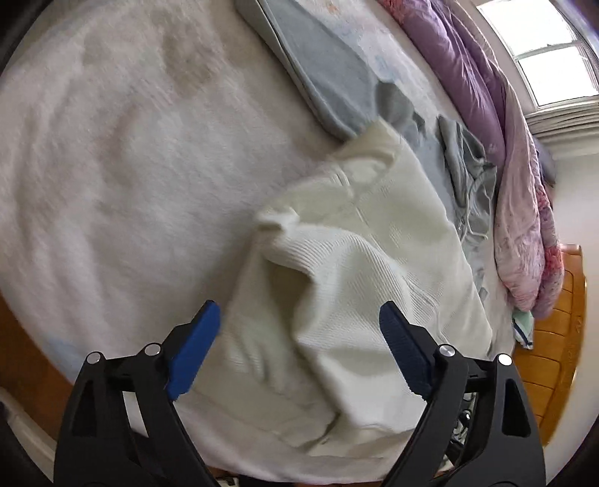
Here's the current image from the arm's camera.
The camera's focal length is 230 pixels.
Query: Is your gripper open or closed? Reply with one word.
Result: Open
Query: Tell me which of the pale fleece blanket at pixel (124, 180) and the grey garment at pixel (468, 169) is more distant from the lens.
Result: The grey garment.
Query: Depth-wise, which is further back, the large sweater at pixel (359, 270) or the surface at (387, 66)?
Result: The surface at (387, 66).
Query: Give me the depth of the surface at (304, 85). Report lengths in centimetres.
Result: 20.3 centimetres.
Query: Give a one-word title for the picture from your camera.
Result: Laundry
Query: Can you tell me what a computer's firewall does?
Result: A firewall monitors network traffic and blocks connections that its rules don't allow.
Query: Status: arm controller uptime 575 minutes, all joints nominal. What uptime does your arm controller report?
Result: The arm controller reports an uptime of 575 minutes.
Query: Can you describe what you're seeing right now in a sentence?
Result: I see a rumpled cream ribbed garment and some grey clothing lying on a pale bed, with purple and pink bedding, a wooden headboard or footboard and a bright window beyond.
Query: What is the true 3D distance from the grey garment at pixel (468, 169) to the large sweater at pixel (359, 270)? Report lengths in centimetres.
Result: 43.1 centimetres.
